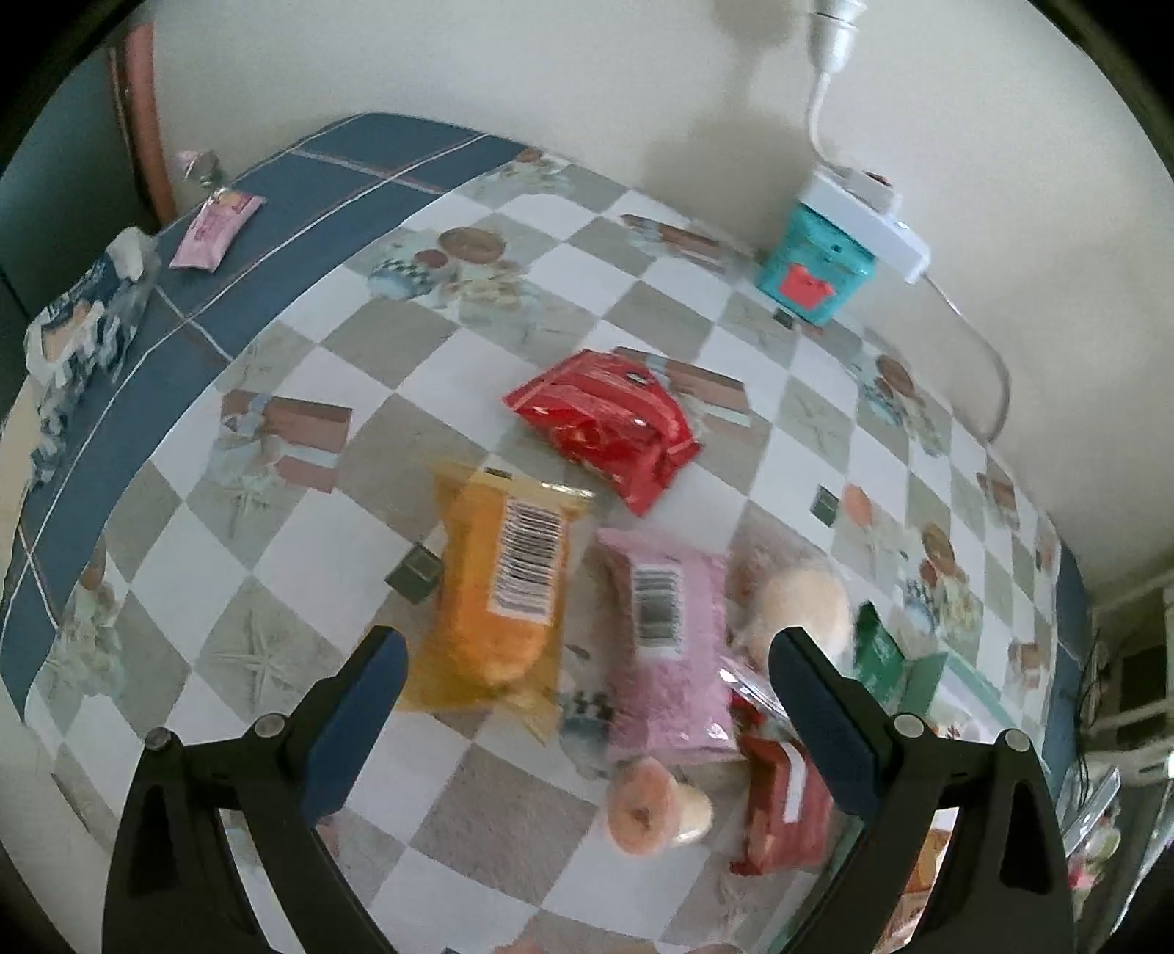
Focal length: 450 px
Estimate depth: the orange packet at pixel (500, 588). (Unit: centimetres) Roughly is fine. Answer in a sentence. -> It's roughly 16 cm from the lens.
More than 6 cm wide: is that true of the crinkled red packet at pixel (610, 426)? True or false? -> True.
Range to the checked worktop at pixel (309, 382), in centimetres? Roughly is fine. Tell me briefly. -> Estimated at 22 cm.
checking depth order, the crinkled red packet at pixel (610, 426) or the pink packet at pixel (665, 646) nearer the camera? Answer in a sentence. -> The pink packet is closer.
